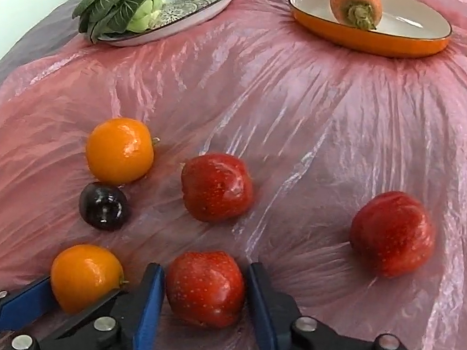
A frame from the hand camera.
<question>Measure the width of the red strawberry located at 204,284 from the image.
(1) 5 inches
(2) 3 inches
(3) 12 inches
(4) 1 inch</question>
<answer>4</answer>
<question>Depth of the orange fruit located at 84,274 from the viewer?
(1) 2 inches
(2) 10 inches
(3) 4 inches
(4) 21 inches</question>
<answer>3</answer>
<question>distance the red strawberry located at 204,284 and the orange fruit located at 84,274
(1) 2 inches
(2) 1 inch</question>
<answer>1</answer>
